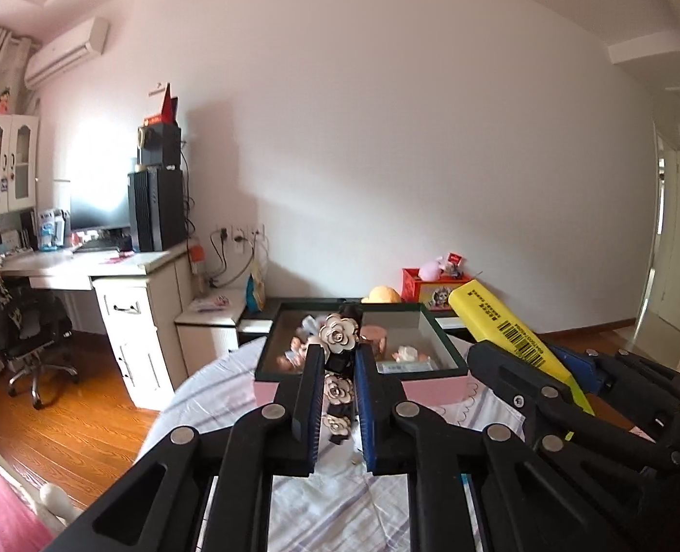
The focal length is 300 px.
* **the surface at column 530, row 173 distance to camera:** 58.5in
* **the surface at column 118, row 315 distance to camera:** 38.2in
* **closest to lens, the black hair clip at column 338, row 344 or the bench at column 323, row 513:** the black hair clip
* **range to the pink-sided box at column 428, row 391:** 14.0in
